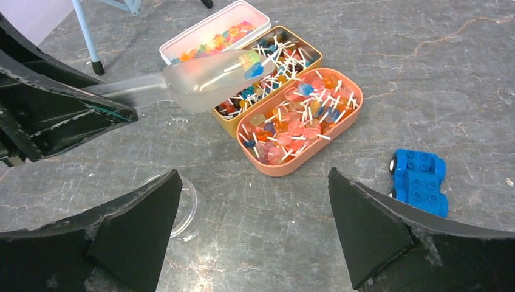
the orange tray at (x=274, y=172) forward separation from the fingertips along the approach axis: 11.5 cm
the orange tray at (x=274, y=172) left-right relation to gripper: right
